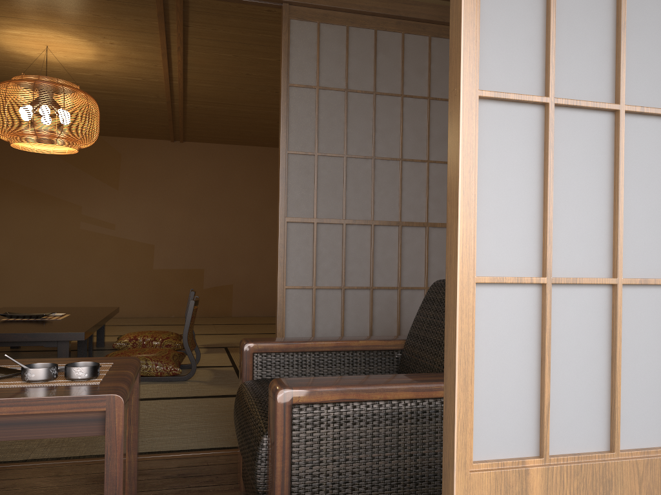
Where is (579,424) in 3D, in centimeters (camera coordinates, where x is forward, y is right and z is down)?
(335, 146, 97)

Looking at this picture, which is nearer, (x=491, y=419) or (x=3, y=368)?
(x=3, y=368)

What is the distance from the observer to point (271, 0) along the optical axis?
246 centimetres

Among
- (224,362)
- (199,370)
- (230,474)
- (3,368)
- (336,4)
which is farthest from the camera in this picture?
(224,362)

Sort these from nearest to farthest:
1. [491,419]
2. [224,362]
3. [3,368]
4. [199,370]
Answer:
[3,368] < [491,419] < [199,370] < [224,362]

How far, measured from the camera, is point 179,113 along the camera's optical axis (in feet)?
21.3

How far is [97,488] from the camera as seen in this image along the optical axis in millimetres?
2027

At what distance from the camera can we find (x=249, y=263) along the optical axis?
8.35m

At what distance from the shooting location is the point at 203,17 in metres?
3.97

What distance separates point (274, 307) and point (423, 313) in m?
6.48

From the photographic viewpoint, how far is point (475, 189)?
34.4 inches

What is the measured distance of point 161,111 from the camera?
21.3 ft

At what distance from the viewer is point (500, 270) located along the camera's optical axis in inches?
140

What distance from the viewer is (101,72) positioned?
204 inches

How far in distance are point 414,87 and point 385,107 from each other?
36 cm

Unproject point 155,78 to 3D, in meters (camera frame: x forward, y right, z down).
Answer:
(5.32, -1.63, -1.68)

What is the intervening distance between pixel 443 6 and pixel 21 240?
22.5ft

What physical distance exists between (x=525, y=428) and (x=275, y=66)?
11.5 feet

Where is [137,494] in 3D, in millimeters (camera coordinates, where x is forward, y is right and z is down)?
(1801, -608, 743)

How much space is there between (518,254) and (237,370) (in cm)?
216

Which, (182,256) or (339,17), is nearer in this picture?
(339,17)

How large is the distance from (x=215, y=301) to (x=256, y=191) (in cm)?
172

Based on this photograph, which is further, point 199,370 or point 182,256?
point 182,256
